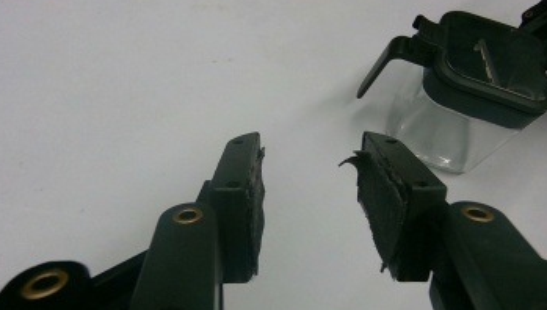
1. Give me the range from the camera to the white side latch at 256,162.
I don't see the white side latch anywhere in the frame.
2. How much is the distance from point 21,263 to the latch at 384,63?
25.6 centimetres
